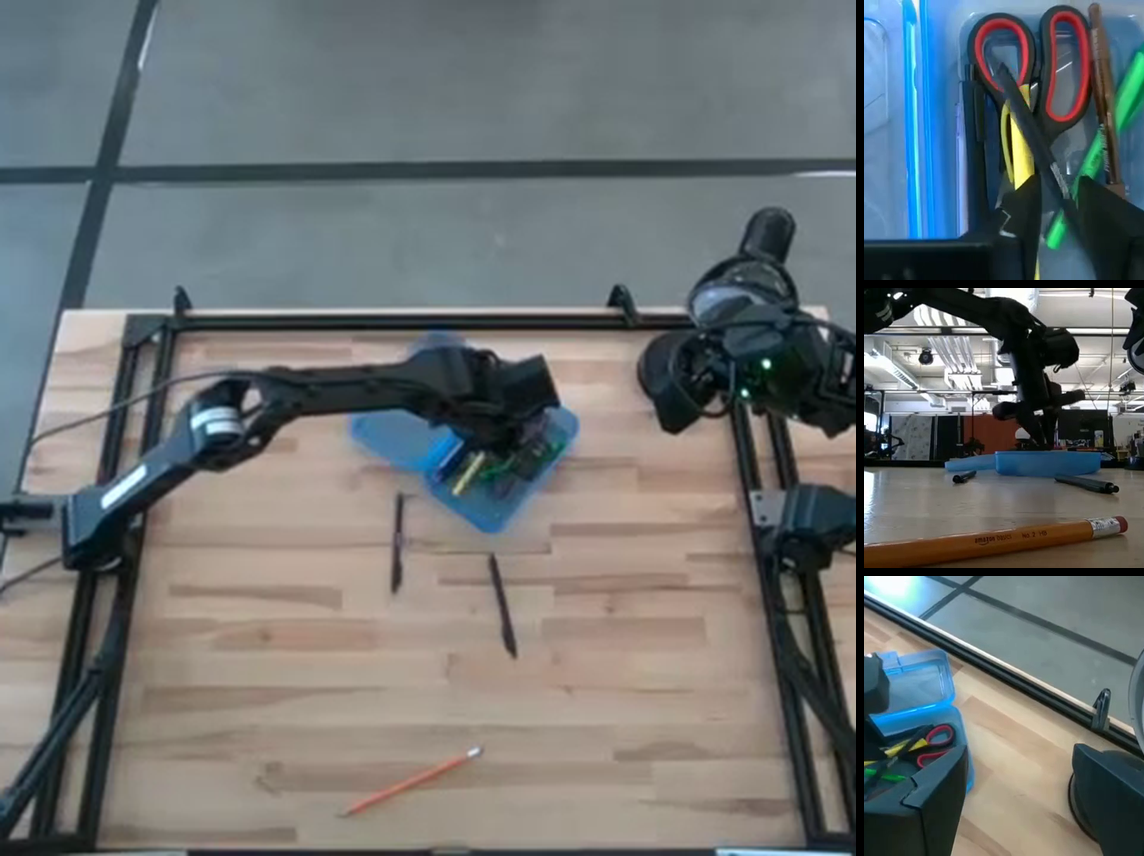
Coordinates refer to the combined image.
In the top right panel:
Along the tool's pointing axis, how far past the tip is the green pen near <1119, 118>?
roughly 2.1 inches
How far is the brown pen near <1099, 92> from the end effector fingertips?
roughly 2.7 inches
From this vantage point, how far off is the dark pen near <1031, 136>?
roughly 5.4 inches
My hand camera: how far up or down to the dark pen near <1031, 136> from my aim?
up by 0.4 inches
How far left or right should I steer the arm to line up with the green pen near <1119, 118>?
right by 1.6 inches
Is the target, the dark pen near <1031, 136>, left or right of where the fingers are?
left
